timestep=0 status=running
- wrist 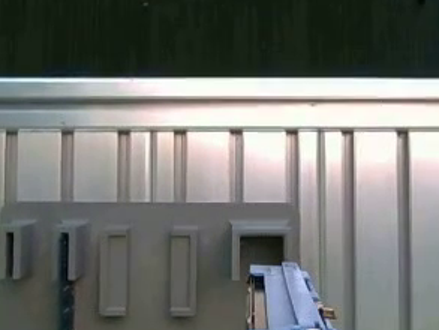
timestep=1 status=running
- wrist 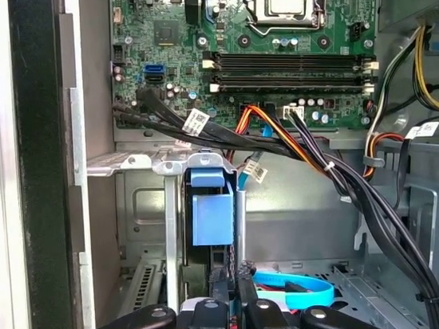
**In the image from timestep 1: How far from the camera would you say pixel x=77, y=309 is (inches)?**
It's about 5.9 inches away.

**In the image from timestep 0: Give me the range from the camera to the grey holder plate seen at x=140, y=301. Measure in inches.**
It's roughly 16.1 inches from the lens.

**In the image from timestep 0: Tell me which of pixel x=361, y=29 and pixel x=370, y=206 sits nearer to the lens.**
That would be pixel x=370, y=206.

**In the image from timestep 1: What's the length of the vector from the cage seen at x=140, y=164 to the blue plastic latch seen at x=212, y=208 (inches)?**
I get 1.7 inches.

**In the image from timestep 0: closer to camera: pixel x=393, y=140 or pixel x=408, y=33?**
Pixel x=393, y=140, I think.

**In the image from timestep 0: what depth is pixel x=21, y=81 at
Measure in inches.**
Pixel x=21, y=81 sits about 16.7 inches away.

